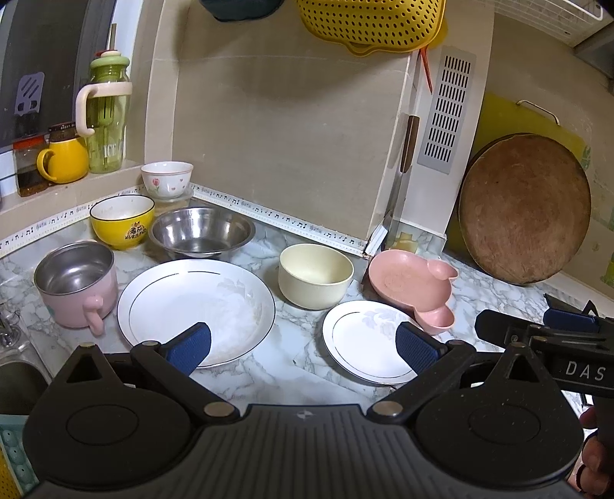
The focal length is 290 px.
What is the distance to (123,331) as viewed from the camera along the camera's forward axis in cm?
27.1

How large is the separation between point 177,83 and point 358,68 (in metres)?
0.41

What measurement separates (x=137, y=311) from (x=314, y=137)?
377mm

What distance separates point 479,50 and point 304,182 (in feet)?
1.71

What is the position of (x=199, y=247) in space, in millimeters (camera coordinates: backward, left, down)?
(-511, 195, -14)

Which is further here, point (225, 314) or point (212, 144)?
point (212, 144)

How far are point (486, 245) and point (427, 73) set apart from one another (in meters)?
0.43

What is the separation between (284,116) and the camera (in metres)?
0.46

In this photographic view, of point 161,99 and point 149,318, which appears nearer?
point 149,318

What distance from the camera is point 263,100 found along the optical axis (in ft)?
1.50

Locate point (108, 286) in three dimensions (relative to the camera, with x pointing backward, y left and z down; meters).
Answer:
(-0.299, 0.245, 0.039)

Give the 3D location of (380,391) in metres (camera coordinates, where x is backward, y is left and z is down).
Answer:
(-0.306, -0.091, 0.162)

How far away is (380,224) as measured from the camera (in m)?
0.57

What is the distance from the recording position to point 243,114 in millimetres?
488

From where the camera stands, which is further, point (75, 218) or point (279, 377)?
point (75, 218)

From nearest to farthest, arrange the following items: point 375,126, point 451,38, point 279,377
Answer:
1. point 279,377
2. point 375,126
3. point 451,38

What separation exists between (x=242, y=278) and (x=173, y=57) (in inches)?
20.26

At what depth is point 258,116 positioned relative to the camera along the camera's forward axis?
47.6cm

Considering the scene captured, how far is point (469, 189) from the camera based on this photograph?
565 mm

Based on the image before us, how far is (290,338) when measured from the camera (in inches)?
14.36

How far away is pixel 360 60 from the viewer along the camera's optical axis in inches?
14.28

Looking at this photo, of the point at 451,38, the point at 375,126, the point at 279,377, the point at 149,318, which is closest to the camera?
the point at 279,377
